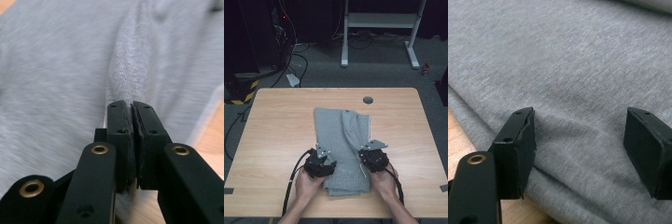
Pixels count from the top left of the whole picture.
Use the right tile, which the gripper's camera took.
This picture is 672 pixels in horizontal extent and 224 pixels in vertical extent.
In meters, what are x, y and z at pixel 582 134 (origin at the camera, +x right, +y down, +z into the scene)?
(0.011, 0.011, 0.096)

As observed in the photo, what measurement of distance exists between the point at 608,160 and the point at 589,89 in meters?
0.036

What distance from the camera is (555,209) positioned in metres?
0.081

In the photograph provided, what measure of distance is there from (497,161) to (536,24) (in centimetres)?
10.1

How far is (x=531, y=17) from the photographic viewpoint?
0.458 ft

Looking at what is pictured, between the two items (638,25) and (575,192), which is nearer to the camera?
(575,192)

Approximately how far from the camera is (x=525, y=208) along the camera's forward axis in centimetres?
8.6

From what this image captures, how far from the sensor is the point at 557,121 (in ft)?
0.318

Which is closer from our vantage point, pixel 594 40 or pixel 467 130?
pixel 467 130

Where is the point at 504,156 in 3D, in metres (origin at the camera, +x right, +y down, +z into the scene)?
(-0.018, 0.015, 0.067)

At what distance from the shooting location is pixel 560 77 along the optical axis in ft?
0.353

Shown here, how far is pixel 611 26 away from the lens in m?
0.125

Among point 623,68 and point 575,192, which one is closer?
point 575,192

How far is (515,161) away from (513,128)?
1.4cm

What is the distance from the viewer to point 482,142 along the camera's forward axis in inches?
3.70

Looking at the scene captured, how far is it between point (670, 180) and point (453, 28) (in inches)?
5.99

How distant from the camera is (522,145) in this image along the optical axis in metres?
0.073
